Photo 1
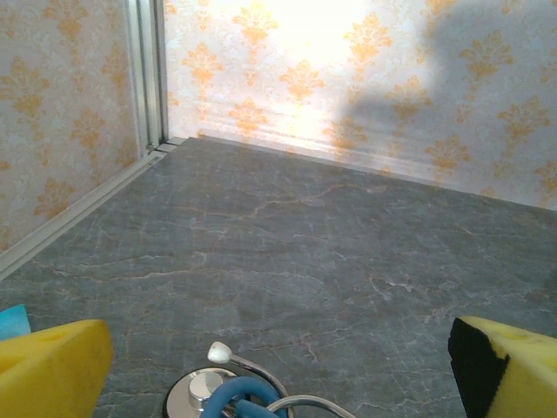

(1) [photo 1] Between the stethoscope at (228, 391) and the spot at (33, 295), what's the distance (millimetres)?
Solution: Close to 163 mm.
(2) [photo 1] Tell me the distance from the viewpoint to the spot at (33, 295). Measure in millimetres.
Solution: Roughly 236 mm from the viewpoint.
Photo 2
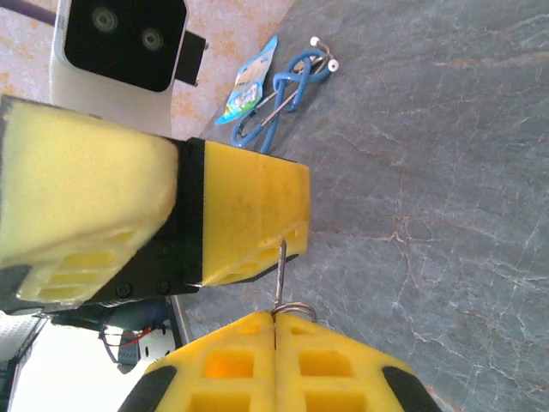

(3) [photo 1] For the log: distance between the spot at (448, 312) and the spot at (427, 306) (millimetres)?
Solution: Somewhere around 16 mm.
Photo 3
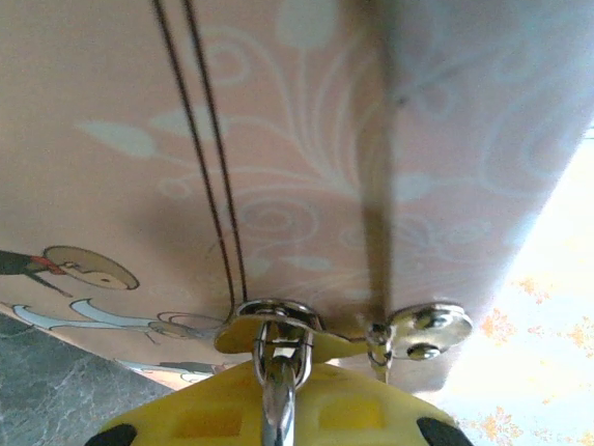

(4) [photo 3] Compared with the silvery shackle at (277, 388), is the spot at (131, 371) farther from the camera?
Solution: Yes
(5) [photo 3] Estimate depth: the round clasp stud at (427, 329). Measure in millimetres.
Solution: The camera is 70 mm from the round clasp stud at (427, 329).
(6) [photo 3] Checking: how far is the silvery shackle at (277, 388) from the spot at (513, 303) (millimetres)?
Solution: Roughly 681 mm.
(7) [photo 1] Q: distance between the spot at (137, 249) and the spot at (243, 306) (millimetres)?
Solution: 107 mm or so.
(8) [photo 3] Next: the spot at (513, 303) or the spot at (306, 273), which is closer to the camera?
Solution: The spot at (306, 273) is nearer.
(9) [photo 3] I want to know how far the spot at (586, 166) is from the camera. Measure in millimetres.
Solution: Roughly 689 mm.
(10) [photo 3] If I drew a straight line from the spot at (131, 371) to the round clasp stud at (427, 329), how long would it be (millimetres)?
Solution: Just about 133 mm.
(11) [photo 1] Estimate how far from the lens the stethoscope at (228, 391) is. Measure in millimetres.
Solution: Approximately 169 mm.
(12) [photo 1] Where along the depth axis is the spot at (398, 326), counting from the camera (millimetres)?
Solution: Around 249 mm.
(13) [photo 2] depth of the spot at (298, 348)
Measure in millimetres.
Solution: Depth: 71 mm.
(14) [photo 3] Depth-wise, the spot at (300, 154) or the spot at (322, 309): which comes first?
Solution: That would be the spot at (300, 154).
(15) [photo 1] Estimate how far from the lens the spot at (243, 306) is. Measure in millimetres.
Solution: I'd say 250 mm.
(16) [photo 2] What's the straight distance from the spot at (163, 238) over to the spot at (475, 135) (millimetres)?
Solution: The distance is about 237 mm.
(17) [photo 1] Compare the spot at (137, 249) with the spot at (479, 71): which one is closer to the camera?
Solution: The spot at (137, 249) is nearer.
